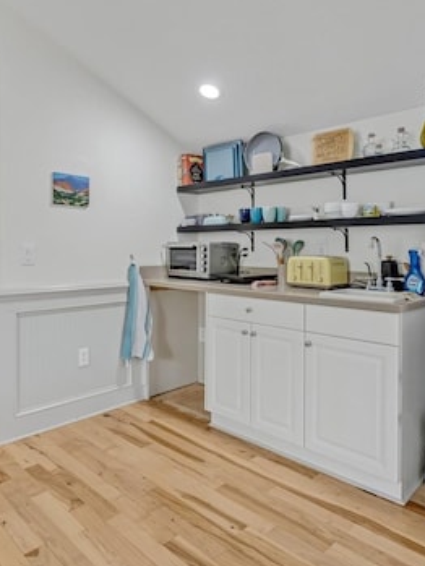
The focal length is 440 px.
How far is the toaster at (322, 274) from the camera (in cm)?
257.2
